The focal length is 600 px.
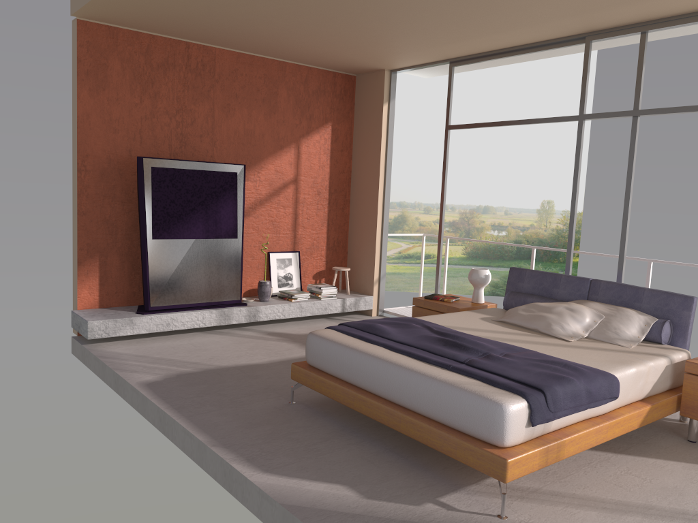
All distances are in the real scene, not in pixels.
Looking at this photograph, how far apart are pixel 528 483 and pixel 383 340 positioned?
4.32 feet

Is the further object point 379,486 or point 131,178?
point 131,178

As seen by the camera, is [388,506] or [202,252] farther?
[202,252]

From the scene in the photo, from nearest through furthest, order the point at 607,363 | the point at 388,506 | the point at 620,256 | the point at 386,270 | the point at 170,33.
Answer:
the point at 388,506
the point at 607,363
the point at 620,256
the point at 170,33
the point at 386,270

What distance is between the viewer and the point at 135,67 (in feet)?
20.5

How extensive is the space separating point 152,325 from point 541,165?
21.1 meters

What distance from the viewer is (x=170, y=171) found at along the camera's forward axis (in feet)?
20.3

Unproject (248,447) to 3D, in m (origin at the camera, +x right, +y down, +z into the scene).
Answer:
(-0.62, 1.15, 3.72)

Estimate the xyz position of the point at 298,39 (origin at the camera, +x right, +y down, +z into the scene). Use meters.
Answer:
(-0.52, -2.32, 6.32)

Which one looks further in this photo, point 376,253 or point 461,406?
point 376,253

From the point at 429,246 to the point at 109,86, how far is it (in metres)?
19.5

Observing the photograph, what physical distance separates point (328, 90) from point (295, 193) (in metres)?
1.40

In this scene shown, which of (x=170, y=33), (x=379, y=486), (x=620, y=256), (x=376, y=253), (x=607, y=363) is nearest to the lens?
(x=379, y=486)

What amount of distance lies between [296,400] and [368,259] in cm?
358

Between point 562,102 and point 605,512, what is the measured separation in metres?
23.4

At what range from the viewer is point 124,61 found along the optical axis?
618 cm

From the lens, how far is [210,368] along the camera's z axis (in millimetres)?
5303

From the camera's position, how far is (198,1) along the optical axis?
204 inches

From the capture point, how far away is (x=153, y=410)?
4.42m

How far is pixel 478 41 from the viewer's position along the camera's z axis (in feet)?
19.8

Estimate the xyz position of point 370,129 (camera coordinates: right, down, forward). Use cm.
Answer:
(28, -172, 783)

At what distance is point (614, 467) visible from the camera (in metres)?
3.69

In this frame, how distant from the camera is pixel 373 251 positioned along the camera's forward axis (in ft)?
25.8
